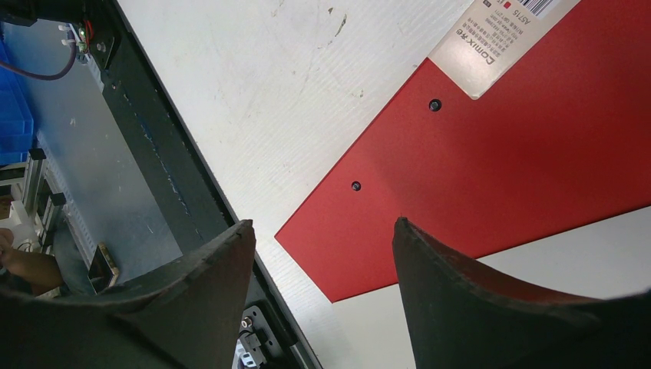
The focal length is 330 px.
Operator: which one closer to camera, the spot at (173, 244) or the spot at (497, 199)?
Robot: The spot at (497, 199).
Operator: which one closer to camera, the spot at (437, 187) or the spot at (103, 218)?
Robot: The spot at (437, 187).
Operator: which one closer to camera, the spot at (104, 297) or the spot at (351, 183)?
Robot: The spot at (104, 297).
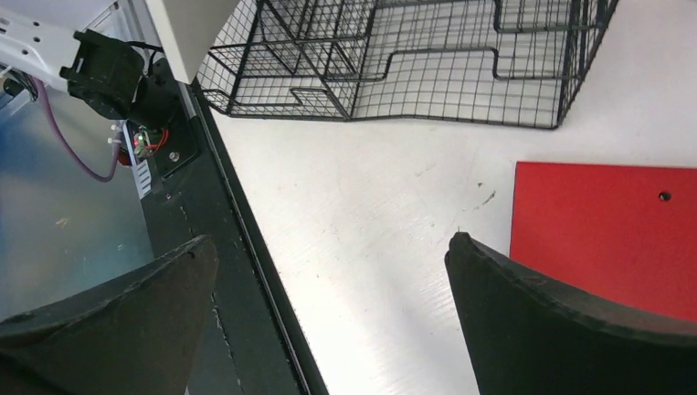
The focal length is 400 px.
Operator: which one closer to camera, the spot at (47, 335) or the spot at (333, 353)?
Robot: The spot at (47, 335).
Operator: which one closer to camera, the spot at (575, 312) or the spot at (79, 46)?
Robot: The spot at (575, 312).
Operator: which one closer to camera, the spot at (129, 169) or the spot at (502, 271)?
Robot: The spot at (502, 271).
